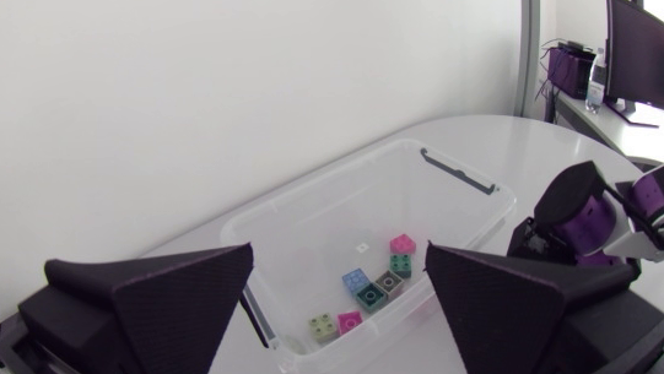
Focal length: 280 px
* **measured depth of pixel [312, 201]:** 33 centimeters
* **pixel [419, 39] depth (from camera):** 68 centimeters
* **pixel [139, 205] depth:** 47 centimeters
